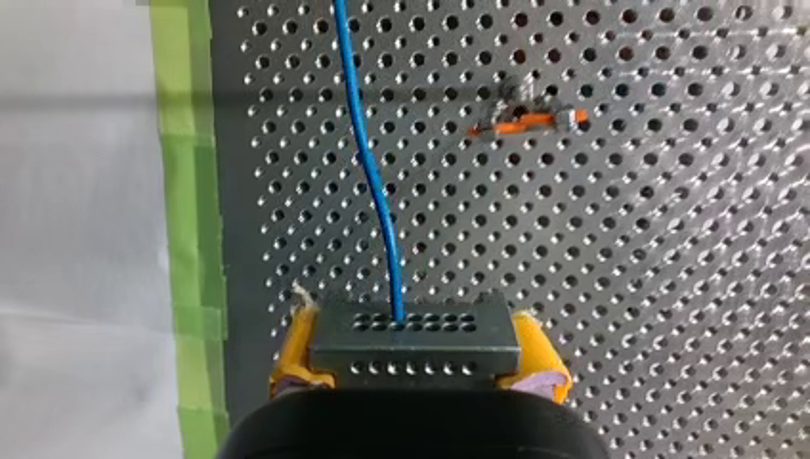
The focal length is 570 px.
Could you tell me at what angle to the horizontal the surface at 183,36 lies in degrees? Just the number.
1
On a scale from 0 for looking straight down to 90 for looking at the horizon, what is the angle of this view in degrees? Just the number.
20
